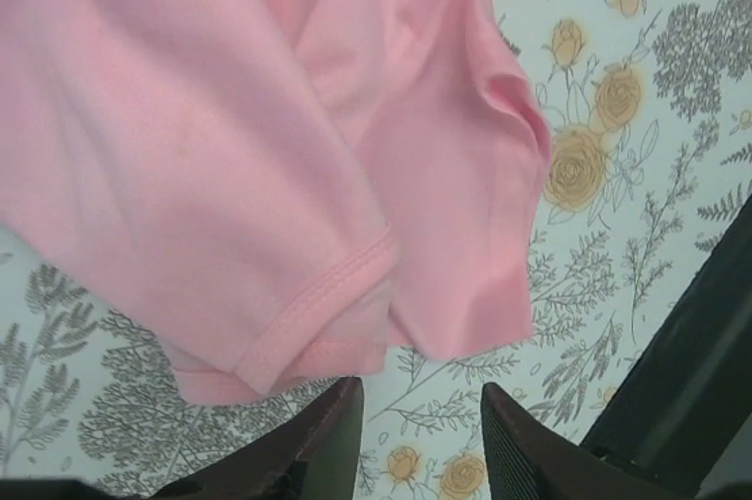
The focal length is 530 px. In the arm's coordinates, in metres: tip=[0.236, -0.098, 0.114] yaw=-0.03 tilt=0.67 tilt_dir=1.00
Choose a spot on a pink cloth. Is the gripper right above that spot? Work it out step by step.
Pink cloth: at (292, 181)
Where the gripper would land: (365, 335)
Offset right in the picture ≈ -0.022 m
Offset up in the picture ≈ 0.055 m
Picture right, in the arm's axes = (cos(yaw), sin(yaw)) = (cos(-0.03), sin(-0.03)) = (1.000, -0.030)
Picture up, in the arm's axes = (-sin(yaw), cos(yaw)) = (0.030, 1.000)
Move = offset right · picture right + offset up · picture up = -0.022 · (1.000, -0.030) + 0.055 · (0.030, 1.000) = (-0.020, 0.056) m
Target = tip + move = (0.236, -0.098) + (-0.020, 0.056) = (0.216, -0.042) m
Distance to move = √((-0.020)² + 0.056²) = 0.059 m
Lined up (within 0.02 m)? 0.059 ≥ 0.02, so no
